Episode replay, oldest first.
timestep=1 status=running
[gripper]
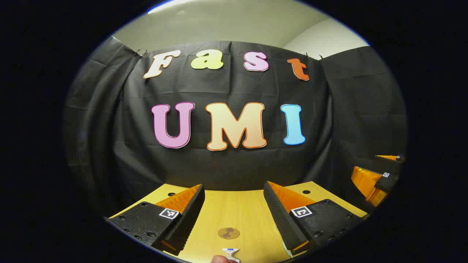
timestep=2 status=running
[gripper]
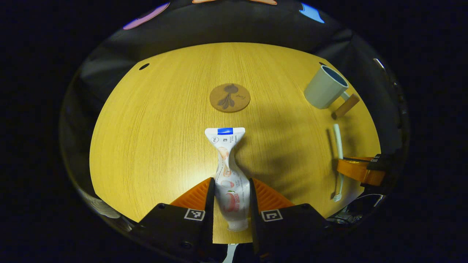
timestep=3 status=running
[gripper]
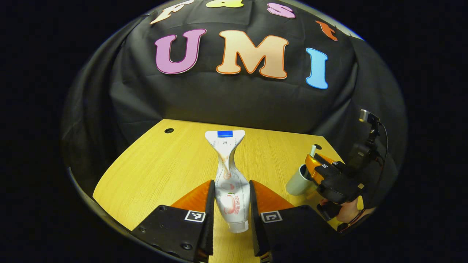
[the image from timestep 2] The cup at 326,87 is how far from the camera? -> About 0.150 m
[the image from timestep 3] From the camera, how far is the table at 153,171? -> About 0.301 m
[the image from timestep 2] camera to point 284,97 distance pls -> About 0.207 m
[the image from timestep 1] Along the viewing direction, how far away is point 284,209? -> About 0.073 m
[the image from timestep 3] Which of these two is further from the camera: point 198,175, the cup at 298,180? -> Point 198,175
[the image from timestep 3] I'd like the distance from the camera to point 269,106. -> About 0.590 m
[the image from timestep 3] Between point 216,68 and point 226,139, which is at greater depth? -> Point 216,68
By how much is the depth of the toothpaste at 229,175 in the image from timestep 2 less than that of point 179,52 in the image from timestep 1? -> 0.498 m
